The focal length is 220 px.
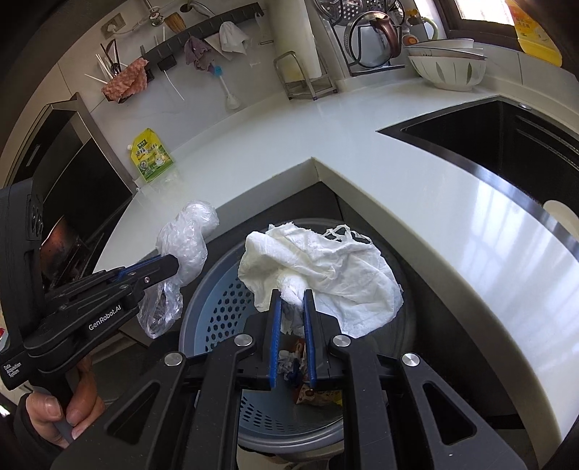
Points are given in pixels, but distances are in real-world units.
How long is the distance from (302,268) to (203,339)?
0.206m

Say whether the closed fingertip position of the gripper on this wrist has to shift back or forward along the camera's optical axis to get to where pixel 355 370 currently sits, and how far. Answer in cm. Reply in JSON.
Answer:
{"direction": "back", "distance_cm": 6.8}

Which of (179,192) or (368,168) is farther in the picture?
(179,192)

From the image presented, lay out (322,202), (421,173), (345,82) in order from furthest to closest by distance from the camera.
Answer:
(345,82), (322,202), (421,173)

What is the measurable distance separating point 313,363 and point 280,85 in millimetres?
850

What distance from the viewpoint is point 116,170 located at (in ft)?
1.865

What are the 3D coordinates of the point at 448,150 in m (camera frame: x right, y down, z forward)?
(0.161, -0.098, 0.170)

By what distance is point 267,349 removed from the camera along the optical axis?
76 millimetres

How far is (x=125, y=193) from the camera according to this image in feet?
2.033

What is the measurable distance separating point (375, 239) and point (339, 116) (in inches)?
9.86

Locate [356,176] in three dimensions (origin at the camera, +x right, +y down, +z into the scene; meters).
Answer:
(0.061, -0.064, 0.192)

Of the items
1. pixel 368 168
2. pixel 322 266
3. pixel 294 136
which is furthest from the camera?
pixel 294 136

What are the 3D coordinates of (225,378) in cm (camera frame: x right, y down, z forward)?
(-2.0, 4.1, 5.8)

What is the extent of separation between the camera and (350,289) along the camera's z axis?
12.9 centimetres

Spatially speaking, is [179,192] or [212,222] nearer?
[212,222]

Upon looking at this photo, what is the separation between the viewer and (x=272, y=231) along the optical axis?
0.487 feet

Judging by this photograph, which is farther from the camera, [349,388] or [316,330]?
[316,330]

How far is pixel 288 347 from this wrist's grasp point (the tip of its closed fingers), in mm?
336

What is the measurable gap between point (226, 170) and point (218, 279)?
177 millimetres

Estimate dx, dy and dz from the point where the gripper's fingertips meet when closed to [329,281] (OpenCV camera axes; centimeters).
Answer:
(2.2, -1.6, 0.1)

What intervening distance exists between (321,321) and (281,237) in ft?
0.216

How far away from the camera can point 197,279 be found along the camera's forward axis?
317 millimetres

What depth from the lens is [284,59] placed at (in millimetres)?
503

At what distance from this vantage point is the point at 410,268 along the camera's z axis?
17.6 cm

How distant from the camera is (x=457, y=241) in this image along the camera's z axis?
109 mm

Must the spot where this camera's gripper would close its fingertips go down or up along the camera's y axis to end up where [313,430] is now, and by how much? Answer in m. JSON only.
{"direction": "down", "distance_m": 0.111}

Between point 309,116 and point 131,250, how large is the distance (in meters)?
0.418
